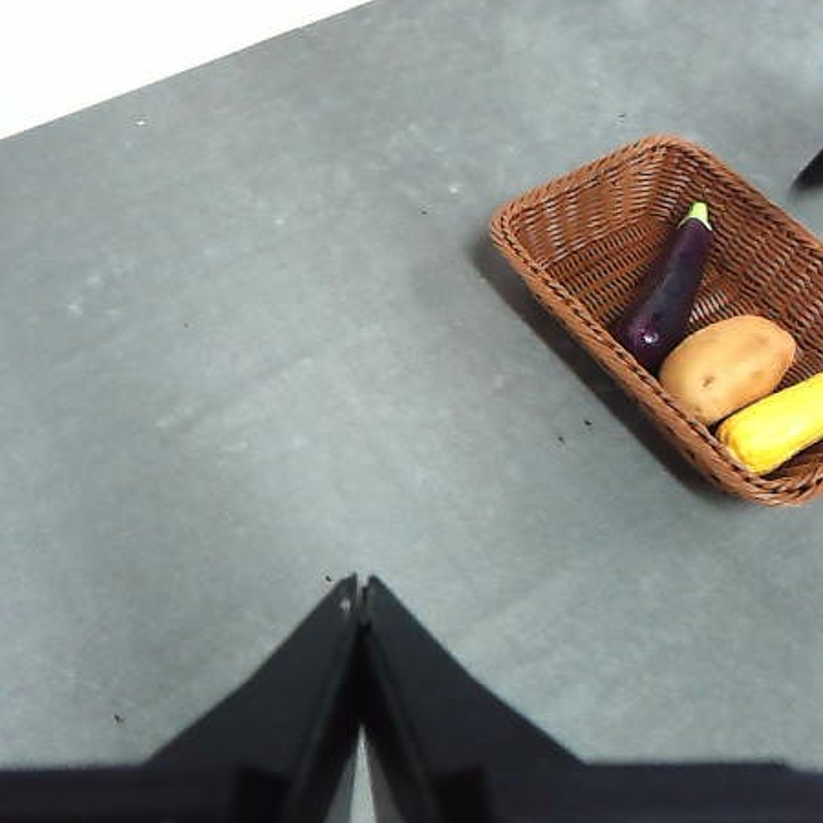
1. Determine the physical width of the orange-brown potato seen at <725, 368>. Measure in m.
About 0.060 m across.
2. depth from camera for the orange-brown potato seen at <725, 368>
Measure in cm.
The orange-brown potato seen at <725, 368> sits about 54.5 cm away.
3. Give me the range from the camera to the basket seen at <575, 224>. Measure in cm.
66.0 cm, roughly.
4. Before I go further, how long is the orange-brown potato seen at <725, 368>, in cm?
Around 9.3 cm long.
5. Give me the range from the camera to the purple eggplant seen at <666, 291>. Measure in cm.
Approximately 59.9 cm.
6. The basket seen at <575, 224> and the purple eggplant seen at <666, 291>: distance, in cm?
Somewhere around 10.2 cm.
